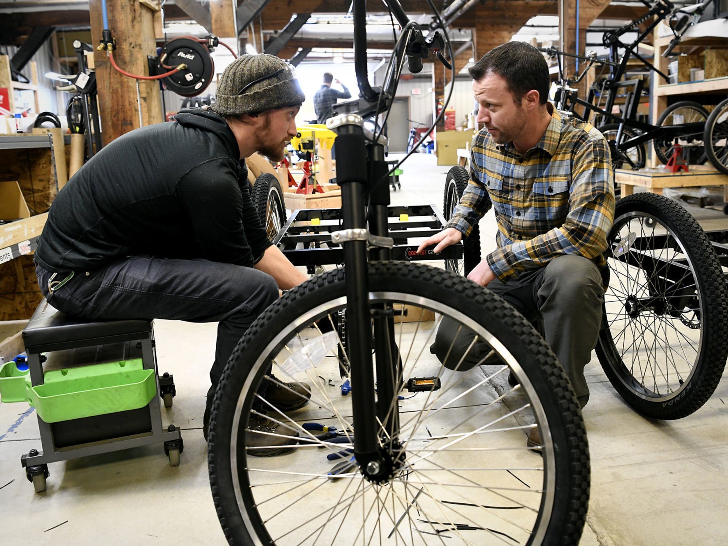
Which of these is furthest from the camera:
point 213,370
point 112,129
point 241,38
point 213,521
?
point 241,38

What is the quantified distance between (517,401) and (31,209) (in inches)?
95.3

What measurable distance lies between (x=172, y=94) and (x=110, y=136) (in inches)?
630

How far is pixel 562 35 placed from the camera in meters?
6.75

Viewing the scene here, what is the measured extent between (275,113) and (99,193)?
0.50 meters

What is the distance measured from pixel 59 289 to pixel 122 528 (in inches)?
24.2

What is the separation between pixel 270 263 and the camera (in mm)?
1821

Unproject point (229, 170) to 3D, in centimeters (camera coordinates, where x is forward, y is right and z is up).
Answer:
(154, -34, 26)

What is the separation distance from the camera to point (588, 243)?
5.24 ft

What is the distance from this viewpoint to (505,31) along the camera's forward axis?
10.4 metres

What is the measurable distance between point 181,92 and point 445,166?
30.6 ft

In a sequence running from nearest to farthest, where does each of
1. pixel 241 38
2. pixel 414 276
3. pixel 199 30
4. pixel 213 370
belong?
pixel 414 276
pixel 213 370
pixel 241 38
pixel 199 30

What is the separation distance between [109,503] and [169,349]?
116cm

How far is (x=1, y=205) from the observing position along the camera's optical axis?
2648 millimetres

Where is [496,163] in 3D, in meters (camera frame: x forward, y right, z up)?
(1.79, 0.39, 0.32)

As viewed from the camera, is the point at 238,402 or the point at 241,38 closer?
the point at 238,402

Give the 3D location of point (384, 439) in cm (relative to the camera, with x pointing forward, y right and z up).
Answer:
(112, 4, -31)

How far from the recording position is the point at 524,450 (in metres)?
1.67

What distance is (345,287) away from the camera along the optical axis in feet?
3.28

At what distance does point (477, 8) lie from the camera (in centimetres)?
1018

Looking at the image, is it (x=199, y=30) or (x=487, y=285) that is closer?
(x=487, y=285)

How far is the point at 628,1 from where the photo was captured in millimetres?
10731
